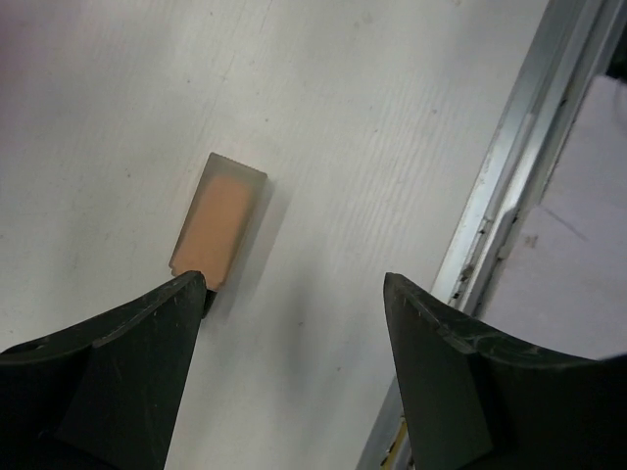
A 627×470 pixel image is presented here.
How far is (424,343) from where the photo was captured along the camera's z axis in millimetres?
100

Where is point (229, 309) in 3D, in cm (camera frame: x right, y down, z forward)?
(-4.7, 4.4, 23.6)

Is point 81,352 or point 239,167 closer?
point 81,352

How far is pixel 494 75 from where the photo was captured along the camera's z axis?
0.774 feet

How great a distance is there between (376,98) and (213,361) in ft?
0.623

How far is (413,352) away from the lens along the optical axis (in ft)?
0.358

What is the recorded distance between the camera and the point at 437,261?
0.797ft

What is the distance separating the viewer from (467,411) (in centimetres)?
7.3

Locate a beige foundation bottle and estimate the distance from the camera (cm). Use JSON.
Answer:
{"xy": [220, 220], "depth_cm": 20.1}

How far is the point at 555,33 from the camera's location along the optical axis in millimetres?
236

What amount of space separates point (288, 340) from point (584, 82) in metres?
0.246

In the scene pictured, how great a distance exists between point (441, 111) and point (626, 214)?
14.0cm

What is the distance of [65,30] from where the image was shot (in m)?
0.216

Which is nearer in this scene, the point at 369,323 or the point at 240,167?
the point at 240,167

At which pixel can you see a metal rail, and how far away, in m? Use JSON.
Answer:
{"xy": [509, 176], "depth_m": 0.241}

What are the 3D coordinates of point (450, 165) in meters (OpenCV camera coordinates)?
(0.090, -0.045, 0.238)

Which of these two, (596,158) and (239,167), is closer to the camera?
(239,167)

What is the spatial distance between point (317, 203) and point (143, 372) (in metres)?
0.156

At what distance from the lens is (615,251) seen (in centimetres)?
24.8
